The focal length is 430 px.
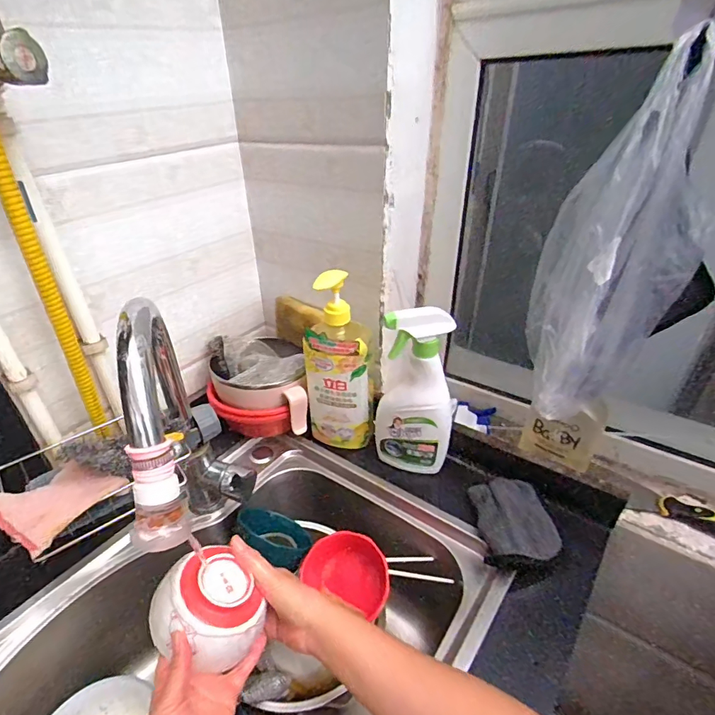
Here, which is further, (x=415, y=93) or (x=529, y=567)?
(x=415, y=93)

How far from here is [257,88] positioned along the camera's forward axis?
23.47 inches

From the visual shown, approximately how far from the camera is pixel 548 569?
0.474 metres

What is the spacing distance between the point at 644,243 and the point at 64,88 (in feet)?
1.996

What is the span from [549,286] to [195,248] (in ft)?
1.595

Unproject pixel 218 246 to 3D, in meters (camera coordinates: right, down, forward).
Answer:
(-0.222, -0.174, 0.681)

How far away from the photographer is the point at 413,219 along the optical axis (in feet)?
2.061

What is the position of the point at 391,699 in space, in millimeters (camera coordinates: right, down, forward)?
(28, 283, 342)

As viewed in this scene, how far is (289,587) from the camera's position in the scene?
0.403 metres

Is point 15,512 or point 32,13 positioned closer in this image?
point 15,512

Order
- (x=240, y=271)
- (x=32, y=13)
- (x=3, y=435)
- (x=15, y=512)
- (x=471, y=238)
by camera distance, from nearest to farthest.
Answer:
(x=15, y=512)
(x=32, y=13)
(x=3, y=435)
(x=240, y=271)
(x=471, y=238)

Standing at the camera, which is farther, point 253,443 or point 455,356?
point 455,356

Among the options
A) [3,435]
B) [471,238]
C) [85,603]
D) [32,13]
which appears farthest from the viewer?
[471,238]

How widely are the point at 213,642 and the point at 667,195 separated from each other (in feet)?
1.916

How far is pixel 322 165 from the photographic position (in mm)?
598

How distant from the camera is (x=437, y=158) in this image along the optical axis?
1.972ft

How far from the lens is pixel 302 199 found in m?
0.642

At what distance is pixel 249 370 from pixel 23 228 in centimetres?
33.1

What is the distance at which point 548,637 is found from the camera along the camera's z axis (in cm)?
45.7

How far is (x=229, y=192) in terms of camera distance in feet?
2.188

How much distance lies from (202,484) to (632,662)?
0.668 metres

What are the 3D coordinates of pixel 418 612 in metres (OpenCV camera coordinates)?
(0.084, 0.362, 0.597)

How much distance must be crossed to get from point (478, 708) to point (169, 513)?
0.278 metres
